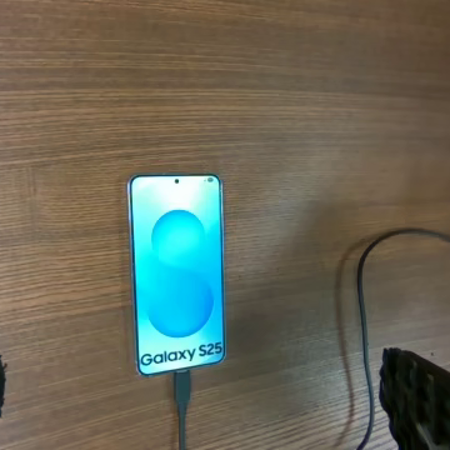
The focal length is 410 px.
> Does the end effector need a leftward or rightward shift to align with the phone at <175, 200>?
left
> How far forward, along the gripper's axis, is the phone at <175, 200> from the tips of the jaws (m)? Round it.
0.20 m
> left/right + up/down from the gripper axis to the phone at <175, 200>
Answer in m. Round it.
left 0.02 m and down 0.04 m
